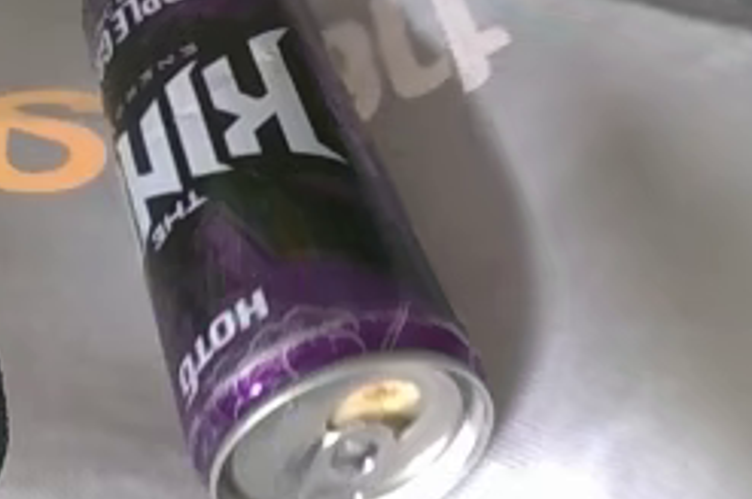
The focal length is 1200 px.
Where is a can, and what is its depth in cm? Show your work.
Pixel: (266, 211)
Opposite edges: (144, 263), (387, 182)
Size in pixels = sqrt((387 - 144)^2 + (263 - 182)^2) = 256 px
Real size ≈ 5.4 cm
Distance = focal length * real size / size in pixels = 1200 * 5.4 / 256 = 25.3 cm
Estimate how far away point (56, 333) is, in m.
0.308
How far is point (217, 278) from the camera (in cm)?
23.4
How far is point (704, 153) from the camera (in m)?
0.335
